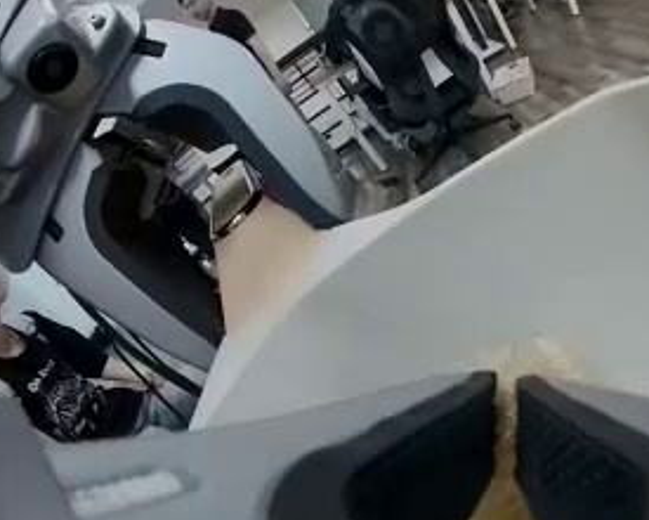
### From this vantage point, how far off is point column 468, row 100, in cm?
148.6cm

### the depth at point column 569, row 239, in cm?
10.0cm

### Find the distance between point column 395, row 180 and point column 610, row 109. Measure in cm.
228.0cm

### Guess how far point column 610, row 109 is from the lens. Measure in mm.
77mm

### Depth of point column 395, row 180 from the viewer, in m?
2.282m

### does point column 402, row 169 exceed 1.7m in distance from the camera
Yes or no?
yes

